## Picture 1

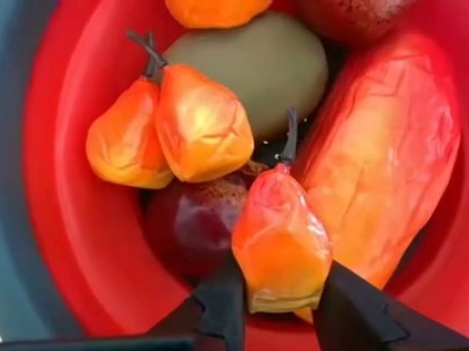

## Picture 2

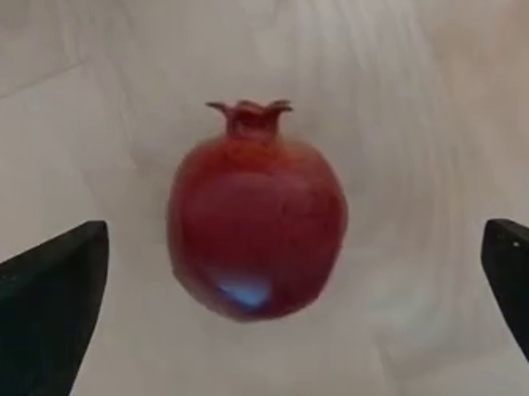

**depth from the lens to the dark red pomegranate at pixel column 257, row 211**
11 centimetres

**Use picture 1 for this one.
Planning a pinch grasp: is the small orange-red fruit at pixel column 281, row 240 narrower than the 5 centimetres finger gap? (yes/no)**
yes

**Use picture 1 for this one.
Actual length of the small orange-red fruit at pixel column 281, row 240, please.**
4 centimetres

